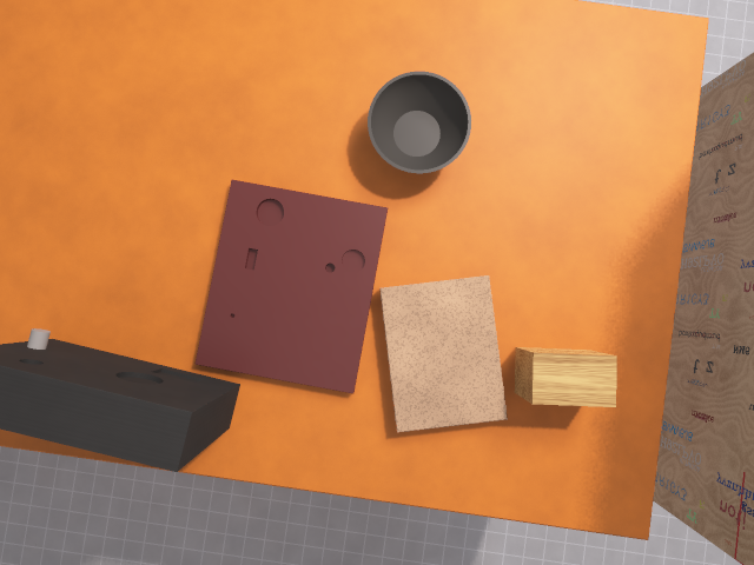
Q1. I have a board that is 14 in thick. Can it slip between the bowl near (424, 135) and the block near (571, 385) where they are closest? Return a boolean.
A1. false

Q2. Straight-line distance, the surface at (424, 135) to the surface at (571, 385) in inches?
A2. 12 in

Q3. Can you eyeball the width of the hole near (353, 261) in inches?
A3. 1 in

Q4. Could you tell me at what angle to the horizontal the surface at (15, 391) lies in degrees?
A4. 0 deg

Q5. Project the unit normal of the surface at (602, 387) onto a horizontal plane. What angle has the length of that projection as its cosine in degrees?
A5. 90 deg

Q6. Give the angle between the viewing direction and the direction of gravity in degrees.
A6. 3 deg

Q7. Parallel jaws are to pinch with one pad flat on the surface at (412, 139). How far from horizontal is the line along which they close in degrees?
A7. 90 deg

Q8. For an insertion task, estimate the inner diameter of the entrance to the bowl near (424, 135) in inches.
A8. 4 in

